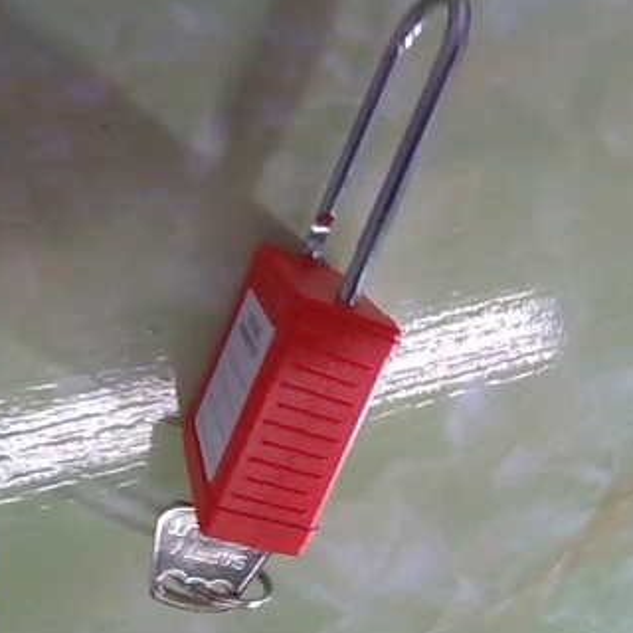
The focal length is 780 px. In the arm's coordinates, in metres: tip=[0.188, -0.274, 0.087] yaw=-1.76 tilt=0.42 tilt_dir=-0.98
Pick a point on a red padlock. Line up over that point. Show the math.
Red padlock: at (289, 416)
Where the gripper would land: (300, 398)
Error right in the picture ≈ -0.003 m
Error up in the picture ≈ -0.003 m
Picture right, in the arm's axes = (cos(yaw), sin(yaw)) = (cos(-1.76), sin(-1.76)) = (-0.188, -0.982)
Picture up, in the arm's axes = (-sin(yaw), cos(yaw)) = (0.982, -0.188)
Move = error right × picture right + error up × picture up = -0.003 × (-0.188, -0.982) + (-0.003) × (0.982, -0.188) = (-0.002, 0.004) m
Target = tip + move = (0.188, -0.274) + (-0.002, 0.004) = (0.186, -0.270) m
Distance to move = √((-0.002)² + 0.004²) = 0.004 m
Lined up before the move (within 0.02 m)? 0.004 < 0.02, so yes
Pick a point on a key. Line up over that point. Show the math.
Key: at (210, 566)
Where the gripper would land: (300, 398)
Error right in the picture ≈ -0.013 m
Error up in the picture ≈ -0.054 m
Picture right, in the arm's axes = (cos(yaw), sin(yaw)) = (cos(-1.76), sin(-1.76)) = (-0.188, -0.982)
Picture up, in the arm's axes = (-sin(yaw), cos(yaw)) = (0.982, -0.188)
Move = error right × picture right + error up × picture up = -0.013 × (-0.188, -0.982) + (-0.054) × (0.982, -0.188) = (-0.051, 0.023) m
Target = tip + move = (0.188, -0.274) + (-0.051, 0.023) = (0.137, -0.251) m
Distance to move = √((-0.051)² + 0.023²) = 0.056 m
Lined up before the move (within 0.02 m)? 0.056 ≥ 0.02, so no
